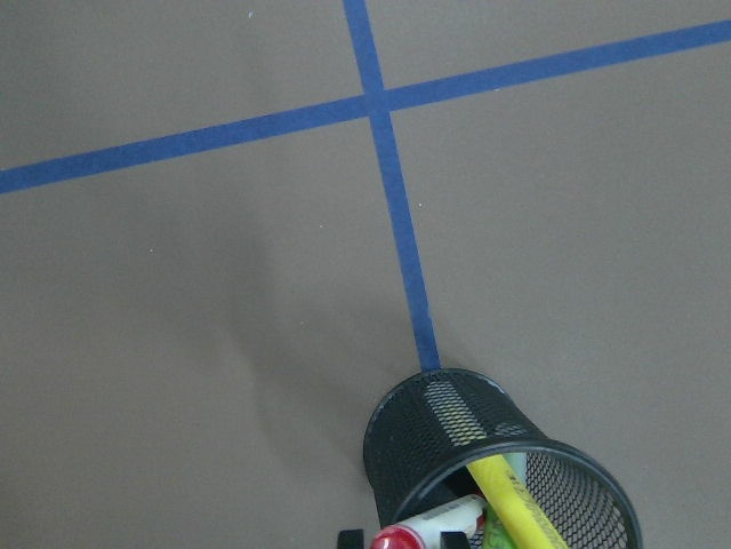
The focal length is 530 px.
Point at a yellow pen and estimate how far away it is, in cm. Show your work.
Pixel: (514, 499)
Edge pixels: (499, 520), (531, 497)
Size in pixels = √((531 − 499)² + (520 − 497)²) = 39 px
Physical size ≈ 1.5 cm
Depth = focal length × physical size ÷ size in pixels = 530 × 1.5 ÷ 39 = 20.4 cm
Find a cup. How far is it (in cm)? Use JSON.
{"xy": [457, 434], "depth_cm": 20.0}
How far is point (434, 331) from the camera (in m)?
0.26
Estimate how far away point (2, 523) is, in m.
0.26
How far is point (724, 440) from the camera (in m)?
0.28
